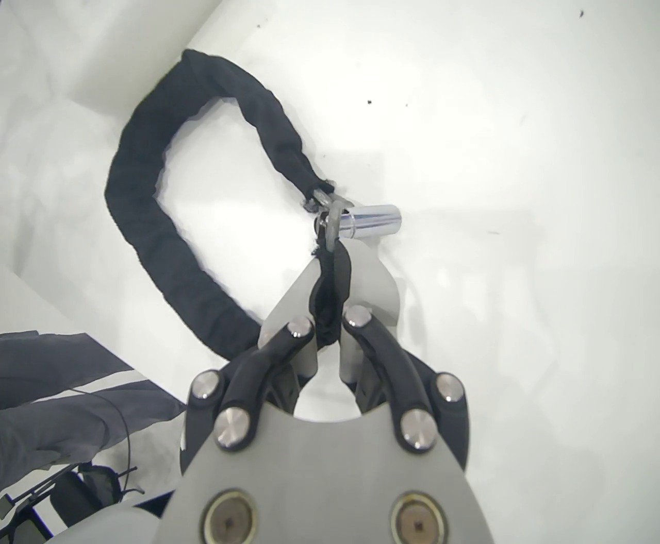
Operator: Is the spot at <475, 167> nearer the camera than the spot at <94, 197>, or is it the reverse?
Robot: spot at <475, 167>
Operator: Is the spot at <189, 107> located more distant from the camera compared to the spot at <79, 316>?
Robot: no
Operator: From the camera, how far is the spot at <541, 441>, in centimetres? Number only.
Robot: 15
